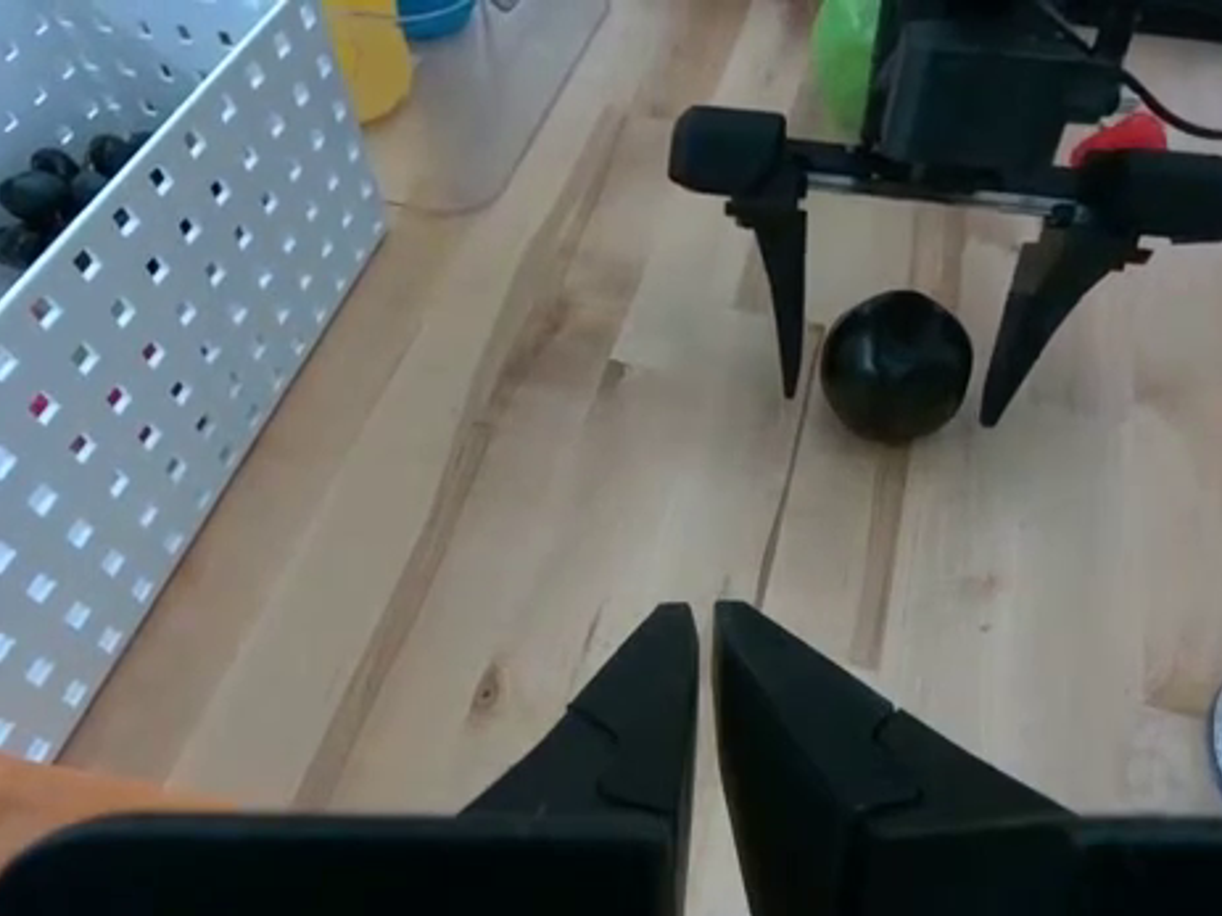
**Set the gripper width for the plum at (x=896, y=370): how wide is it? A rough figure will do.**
0.05 meters.

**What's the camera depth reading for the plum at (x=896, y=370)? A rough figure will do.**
0.31 meters.

